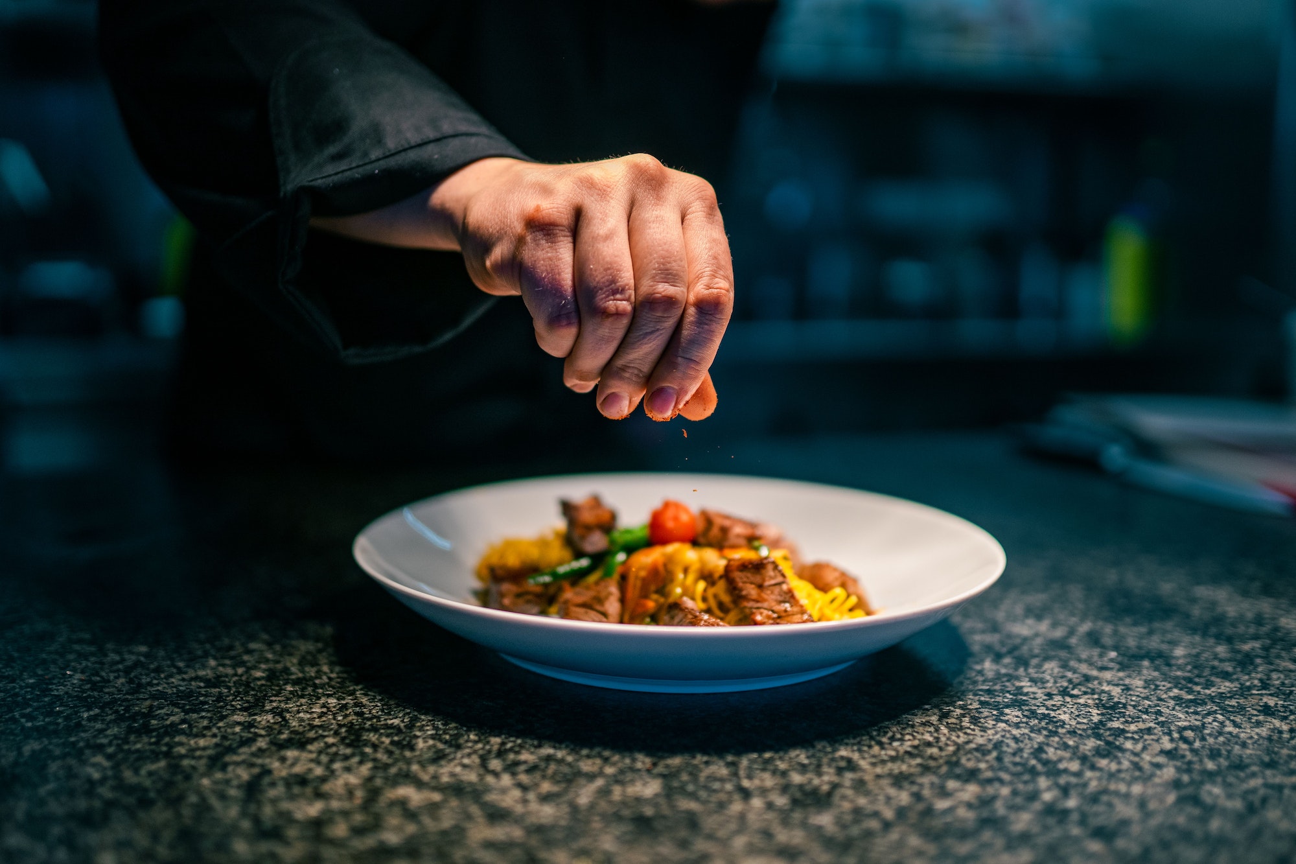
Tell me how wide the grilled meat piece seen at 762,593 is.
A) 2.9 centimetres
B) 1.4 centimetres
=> A)
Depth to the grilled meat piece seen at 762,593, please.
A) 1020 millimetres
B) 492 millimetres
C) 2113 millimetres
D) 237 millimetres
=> B)
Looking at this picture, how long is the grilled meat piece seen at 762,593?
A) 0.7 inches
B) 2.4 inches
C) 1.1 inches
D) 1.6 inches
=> D)
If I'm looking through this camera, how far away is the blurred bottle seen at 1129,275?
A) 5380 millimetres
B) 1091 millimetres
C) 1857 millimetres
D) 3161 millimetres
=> C)
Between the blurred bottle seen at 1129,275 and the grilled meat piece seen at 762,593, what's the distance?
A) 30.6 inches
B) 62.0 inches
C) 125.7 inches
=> B)
